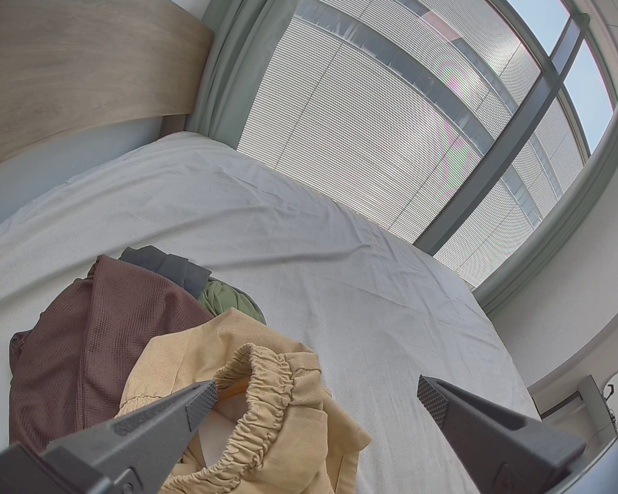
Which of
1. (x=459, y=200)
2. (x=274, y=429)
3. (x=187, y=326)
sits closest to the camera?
(x=274, y=429)

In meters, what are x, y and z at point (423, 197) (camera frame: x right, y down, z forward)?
(0.726, -0.331, 1.287)

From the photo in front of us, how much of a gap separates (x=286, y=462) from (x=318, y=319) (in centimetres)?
31.8

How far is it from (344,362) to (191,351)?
26.6 centimetres

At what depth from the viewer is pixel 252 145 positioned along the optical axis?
1.077 metres

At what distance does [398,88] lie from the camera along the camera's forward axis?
953 mm

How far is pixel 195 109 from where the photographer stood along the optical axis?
2.787ft

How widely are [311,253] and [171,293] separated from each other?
1.282 feet

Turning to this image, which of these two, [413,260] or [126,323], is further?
[413,260]

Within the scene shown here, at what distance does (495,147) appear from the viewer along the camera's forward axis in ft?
3.516

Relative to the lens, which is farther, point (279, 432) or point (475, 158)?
point (475, 158)

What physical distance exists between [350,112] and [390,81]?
272 millimetres

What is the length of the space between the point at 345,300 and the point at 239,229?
11.75 inches

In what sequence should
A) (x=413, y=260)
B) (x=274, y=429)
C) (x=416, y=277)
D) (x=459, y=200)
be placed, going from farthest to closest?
1. (x=459, y=200)
2. (x=413, y=260)
3. (x=416, y=277)
4. (x=274, y=429)

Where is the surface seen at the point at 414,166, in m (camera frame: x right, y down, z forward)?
(0.619, -0.488, 1.181)

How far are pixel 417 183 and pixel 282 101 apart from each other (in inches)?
35.17

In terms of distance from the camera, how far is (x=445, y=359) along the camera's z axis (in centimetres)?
50.1

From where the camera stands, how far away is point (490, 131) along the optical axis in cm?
104.5

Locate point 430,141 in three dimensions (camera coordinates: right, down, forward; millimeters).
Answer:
(693, -629, 1100)

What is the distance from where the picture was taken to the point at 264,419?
0.292 feet

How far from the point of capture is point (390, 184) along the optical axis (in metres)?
1.237

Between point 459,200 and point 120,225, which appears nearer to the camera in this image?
point 120,225

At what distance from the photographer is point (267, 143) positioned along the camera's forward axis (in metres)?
1.080
